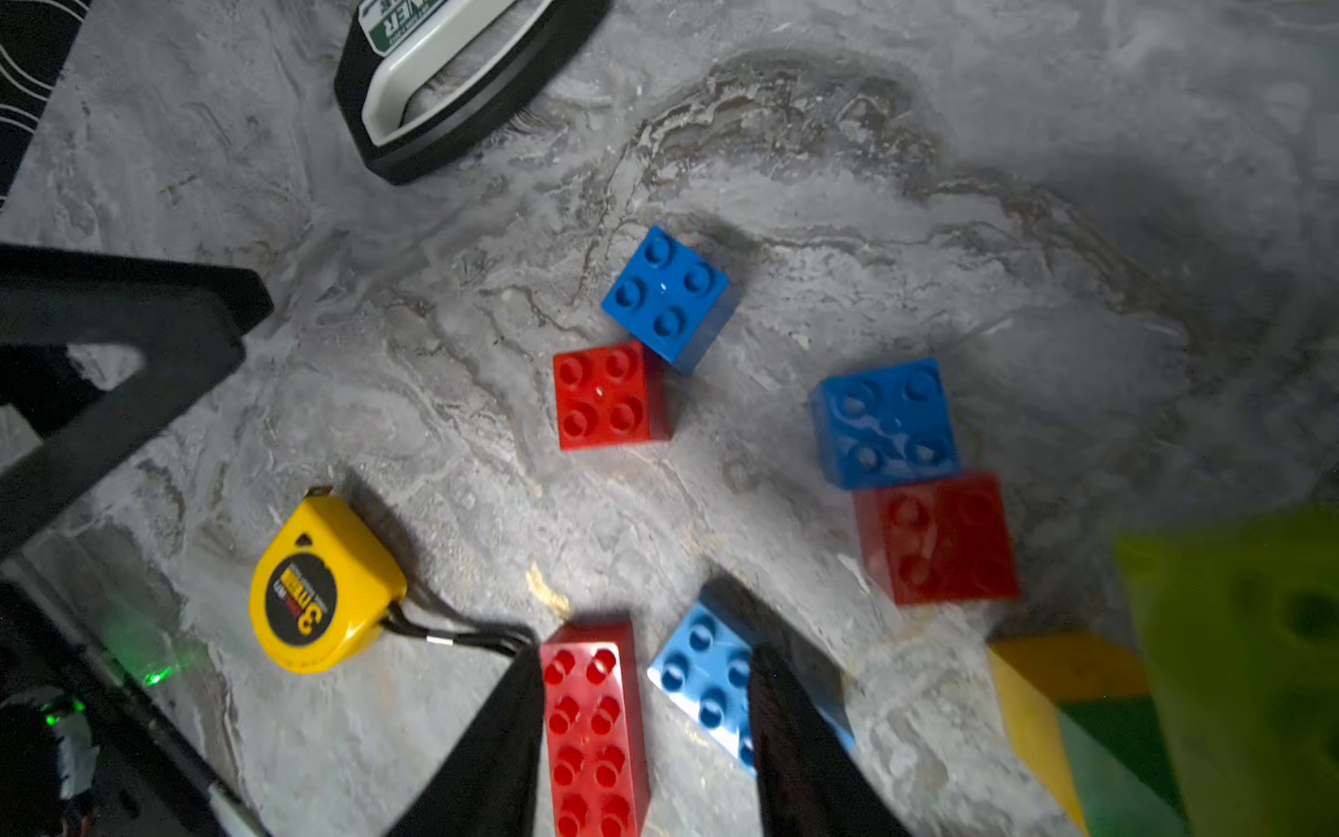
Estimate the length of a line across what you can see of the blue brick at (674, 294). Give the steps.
Actual size ~ 3.1 cm
Edge pixels: (642, 341), (700, 258)
Apparent size = sqrt((700 - 642)**2 + (341 - 258)**2) = 101 px
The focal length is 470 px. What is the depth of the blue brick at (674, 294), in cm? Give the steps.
Depth = focal length * actual size / apparent size = 470 * 3.1 / 101 = 14.4 cm
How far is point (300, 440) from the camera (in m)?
0.229
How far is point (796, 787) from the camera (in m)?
0.068
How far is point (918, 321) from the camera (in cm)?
17.0
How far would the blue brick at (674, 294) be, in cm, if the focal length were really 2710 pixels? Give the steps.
Depth = focal length * actual size / apparent size = 2710 * 3.1 / 101 = 83.2 cm
